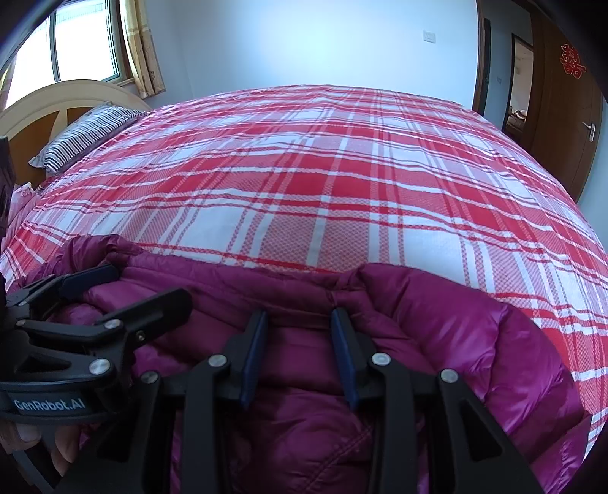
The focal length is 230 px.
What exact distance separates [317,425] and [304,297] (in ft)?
0.205

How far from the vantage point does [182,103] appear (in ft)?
2.909

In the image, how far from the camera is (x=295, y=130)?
29.3cm

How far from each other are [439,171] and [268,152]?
0.191 m

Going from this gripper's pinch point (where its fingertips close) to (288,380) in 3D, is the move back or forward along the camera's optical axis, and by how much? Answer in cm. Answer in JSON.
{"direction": "back", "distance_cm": 3.7}

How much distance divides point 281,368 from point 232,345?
0.027 meters

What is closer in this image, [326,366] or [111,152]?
[326,366]

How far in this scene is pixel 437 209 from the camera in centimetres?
16.2

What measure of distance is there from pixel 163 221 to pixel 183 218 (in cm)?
2.3

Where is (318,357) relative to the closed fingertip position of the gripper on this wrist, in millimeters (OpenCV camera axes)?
(9, 8, -29)

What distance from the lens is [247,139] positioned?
0.284 meters

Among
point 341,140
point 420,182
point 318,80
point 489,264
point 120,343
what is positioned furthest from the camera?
point 318,80

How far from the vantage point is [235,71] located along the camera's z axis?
1.388 m

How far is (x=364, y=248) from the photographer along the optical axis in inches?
5.52

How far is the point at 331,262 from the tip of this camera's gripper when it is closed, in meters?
0.040

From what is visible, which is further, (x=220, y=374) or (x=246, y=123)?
(x=246, y=123)

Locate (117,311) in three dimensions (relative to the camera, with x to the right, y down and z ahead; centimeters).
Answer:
(-7.7, 2.2, 7.7)

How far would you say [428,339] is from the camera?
0.299ft

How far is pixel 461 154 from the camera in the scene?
0.819ft

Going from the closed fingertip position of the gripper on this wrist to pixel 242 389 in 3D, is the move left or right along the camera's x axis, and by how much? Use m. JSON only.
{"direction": "left", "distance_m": 0.019}

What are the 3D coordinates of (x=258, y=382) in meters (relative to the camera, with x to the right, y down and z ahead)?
(-0.017, 0.055, 0.094)

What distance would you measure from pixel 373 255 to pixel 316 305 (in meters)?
0.050

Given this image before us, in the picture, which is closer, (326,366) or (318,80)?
(326,366)

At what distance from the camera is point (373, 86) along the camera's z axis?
1.326 m

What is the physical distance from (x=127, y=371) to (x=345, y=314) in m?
0.094

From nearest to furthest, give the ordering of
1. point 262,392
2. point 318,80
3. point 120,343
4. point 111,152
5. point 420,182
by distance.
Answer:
point 120,343 → point 262,392 → point 420,182 → point 111,152 → point 318,80

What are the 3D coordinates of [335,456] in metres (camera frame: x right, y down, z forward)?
(0.015, 0.076, 0.065)
